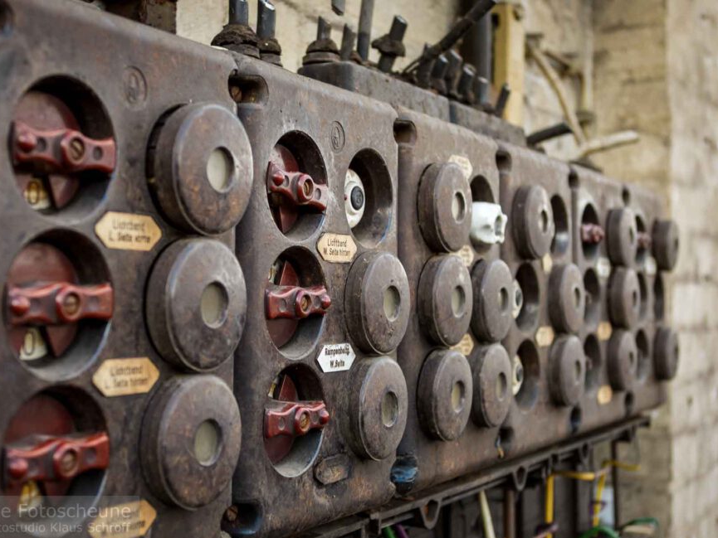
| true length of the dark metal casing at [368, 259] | 28.2cm. |
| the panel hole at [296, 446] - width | 7.1cm. |
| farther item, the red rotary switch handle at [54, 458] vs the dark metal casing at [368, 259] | The dark metal casing. |
